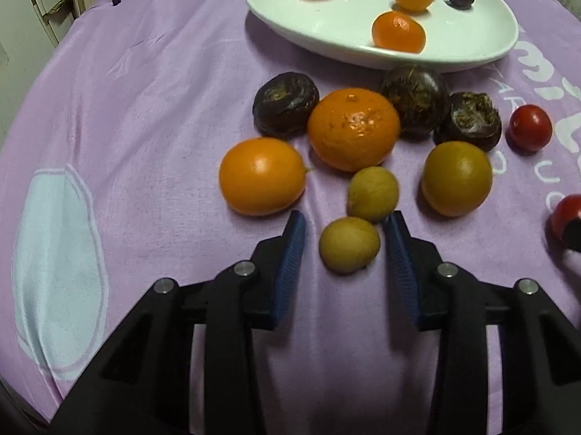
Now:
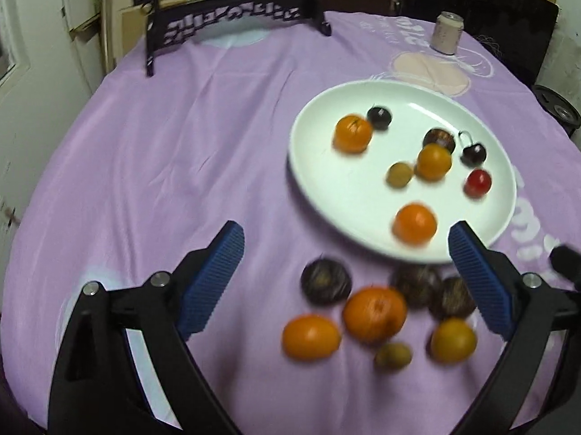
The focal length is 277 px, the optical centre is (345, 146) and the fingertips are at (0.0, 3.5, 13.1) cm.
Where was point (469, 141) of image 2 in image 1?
out of view
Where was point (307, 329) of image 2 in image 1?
[253, 158]
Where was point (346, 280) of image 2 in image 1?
[310, 88]
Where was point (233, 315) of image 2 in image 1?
[171, 160]
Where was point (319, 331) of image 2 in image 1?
[270, 160]
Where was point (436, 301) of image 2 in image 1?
[441, 114]
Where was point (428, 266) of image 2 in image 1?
[420, 64]
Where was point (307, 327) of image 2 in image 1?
[254, 155]
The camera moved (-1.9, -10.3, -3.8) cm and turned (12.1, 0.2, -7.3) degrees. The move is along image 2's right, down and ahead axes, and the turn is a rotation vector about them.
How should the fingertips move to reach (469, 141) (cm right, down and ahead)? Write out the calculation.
In image 1: out of view, so can't triangulate
Estimated depth ≈ 34.0 cm
Right of the camera ≈ 16.4 cm
Down from the camera ≈ -0.7 cm
Offset = (right, down, depth) − fingertips = (16.4, -0.7, 34.0) − (0.0, 3.5, 13.1) = (16.4, -4.2, 20.9) cm
Is that point where the fingertips would close? no
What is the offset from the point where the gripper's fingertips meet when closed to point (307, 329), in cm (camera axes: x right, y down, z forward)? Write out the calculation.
In image 1: (253, 158)
Lens distortion: too large to triangulate
Estimated depth ≈ 15.3 cm
Right of the camera ≈ -2.5 cm
Down from the camera ≈ 12.1 cm
Offset = (right, down, depth) − fingertips = (-2.5, 12.1, 15.3) − (0.0, 3.5, 13.1) = (-2.5, 8.6, 2.2) cm
Is that point where the fingertips would close? no
